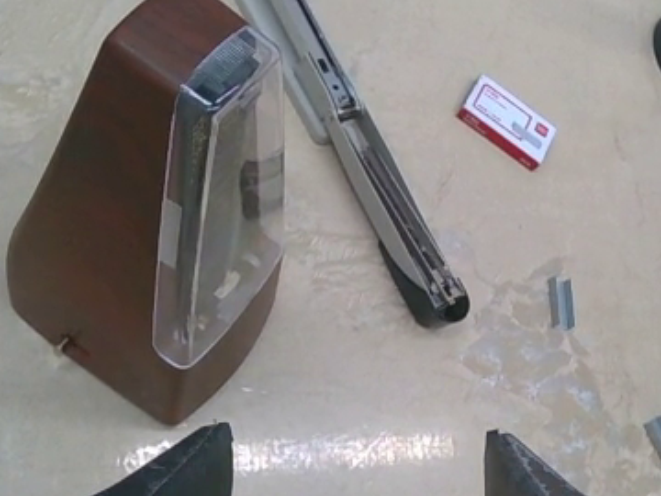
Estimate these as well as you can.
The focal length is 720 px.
> Give me the range from the camera to the surface at column 92, row 270. Report lengths in mm.
279 mm
> Q: distance between the surface at column 634, row 333 and the surface at column 92, row 270? Report lengths in mm.
367 mm
> What depth would a depth sensor at the camera report for the surface at column 199, row 272? Report lengths in mm.
264 mm
> How far back from the lens is the surface at column 59, row 24? Report lengths in mm.
431 mm
> In the actual world, the surface at column 59, row 24 is how far from the surface at column 261, row 179? Report lengths in mm.
235 mm
> From where this photo was taken, how far away is the surface at column 261, row 179? Report lengths in mm.
260 mm
